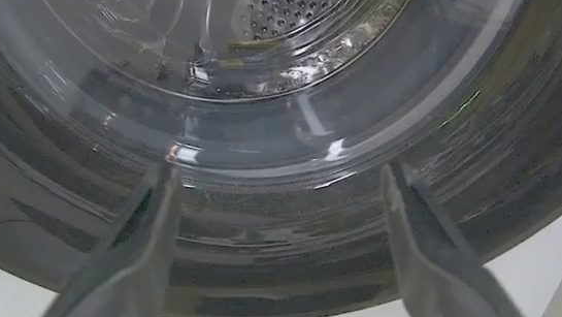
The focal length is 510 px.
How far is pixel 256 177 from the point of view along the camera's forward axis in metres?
0.357

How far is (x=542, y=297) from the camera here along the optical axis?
1.584 ft

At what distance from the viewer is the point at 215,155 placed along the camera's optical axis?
0.360 m

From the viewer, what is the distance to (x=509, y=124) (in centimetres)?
30.7

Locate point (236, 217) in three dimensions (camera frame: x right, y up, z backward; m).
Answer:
(-0.032, -0.042, -0.355)

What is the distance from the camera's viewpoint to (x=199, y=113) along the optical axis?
1.194ft

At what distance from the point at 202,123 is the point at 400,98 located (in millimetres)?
142

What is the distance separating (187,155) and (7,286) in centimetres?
17.4

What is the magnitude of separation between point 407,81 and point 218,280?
0.194 m

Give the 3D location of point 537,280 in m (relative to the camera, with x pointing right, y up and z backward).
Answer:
(0.240, -0.115, -0.465)

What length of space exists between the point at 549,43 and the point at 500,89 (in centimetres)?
3.8

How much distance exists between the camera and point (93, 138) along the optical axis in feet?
1.080

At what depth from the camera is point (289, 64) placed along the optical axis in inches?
14.34

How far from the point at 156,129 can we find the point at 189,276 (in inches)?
4.18

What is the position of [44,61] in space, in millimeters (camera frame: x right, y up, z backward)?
(-146, 60, -309)

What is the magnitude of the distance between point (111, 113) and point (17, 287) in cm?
16.3

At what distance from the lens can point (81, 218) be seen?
1.060 feet

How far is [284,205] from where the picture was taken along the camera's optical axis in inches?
13.94
